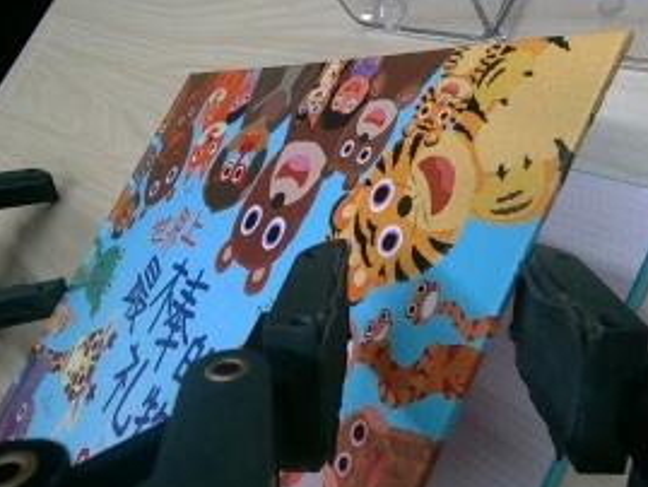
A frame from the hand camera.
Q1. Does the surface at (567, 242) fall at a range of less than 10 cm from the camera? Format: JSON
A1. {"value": false}

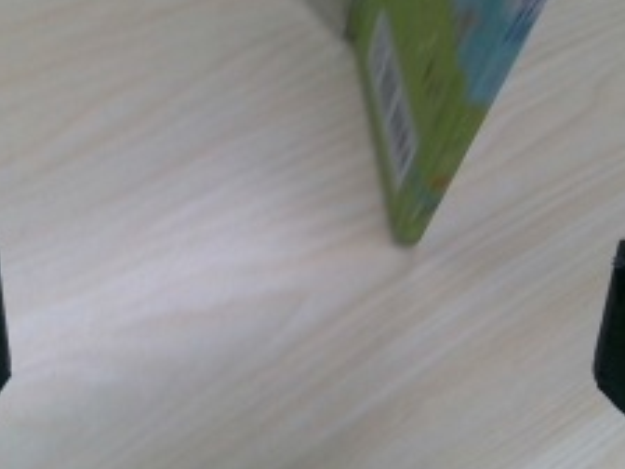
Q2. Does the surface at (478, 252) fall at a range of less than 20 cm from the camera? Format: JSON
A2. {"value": false}

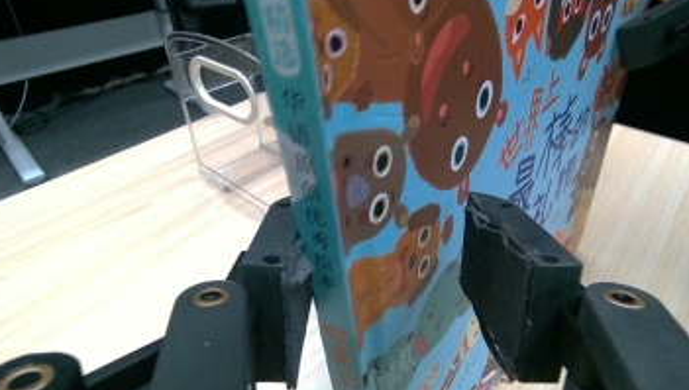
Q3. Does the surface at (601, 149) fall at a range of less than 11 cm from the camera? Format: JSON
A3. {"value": false}

